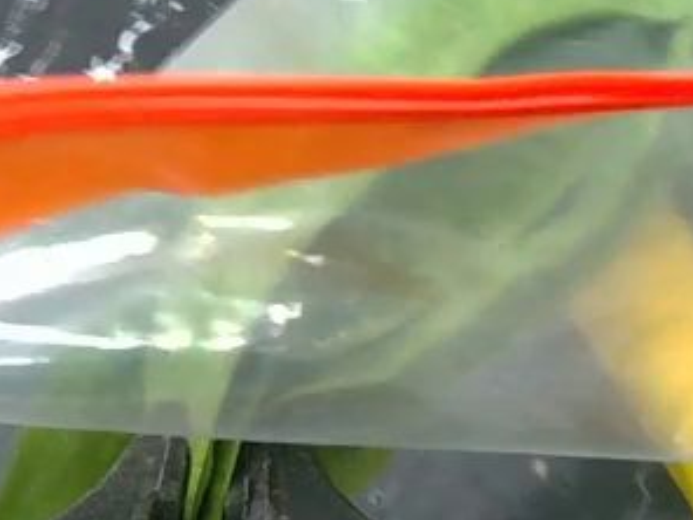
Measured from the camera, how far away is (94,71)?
0.455 m

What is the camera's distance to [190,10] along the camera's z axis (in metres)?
0.435

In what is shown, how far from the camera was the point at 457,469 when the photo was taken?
301 mm

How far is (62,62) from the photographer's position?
1.545 ft
